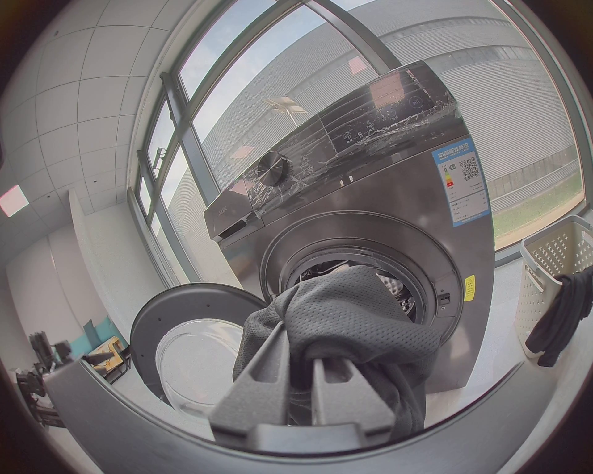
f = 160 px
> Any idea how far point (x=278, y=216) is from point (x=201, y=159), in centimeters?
~144.1 centimeters
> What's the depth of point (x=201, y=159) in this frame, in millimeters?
~1253 millimeters
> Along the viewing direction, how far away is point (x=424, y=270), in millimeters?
~222 millimeters
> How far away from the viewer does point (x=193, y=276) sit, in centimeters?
~213.7 centimeters
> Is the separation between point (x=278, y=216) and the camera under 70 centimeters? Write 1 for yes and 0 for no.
1
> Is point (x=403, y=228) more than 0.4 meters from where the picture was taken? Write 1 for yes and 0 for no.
0
